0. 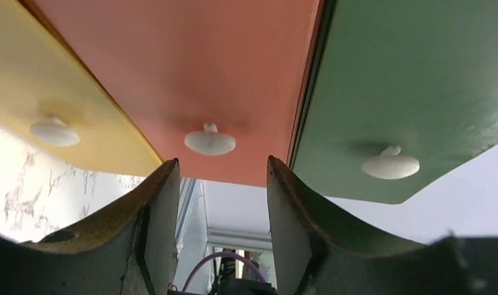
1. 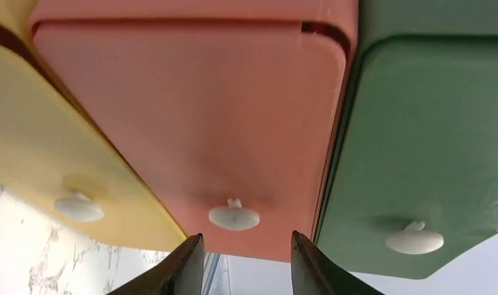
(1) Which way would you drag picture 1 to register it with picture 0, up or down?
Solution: up
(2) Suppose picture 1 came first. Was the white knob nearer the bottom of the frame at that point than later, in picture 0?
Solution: yes
